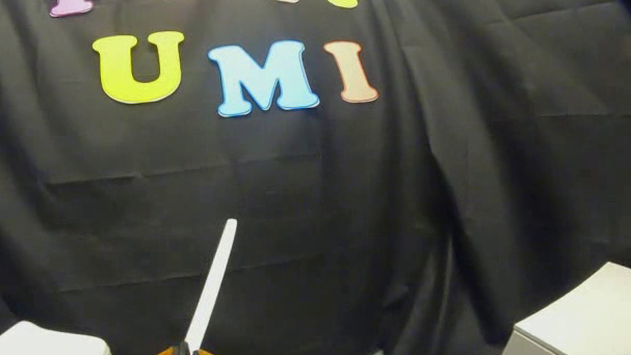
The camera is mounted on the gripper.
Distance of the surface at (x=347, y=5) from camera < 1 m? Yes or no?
No
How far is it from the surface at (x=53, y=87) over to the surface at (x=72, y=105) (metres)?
0.111
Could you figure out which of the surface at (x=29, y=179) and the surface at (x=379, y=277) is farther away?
surface at (x=379, y=277)
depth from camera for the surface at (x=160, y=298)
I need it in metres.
0.950
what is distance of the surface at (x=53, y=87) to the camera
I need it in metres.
0.863
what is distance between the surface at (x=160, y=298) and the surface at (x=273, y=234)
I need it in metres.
0.452
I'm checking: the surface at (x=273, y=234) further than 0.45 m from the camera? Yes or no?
Yes
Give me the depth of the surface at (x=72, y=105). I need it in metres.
0.893
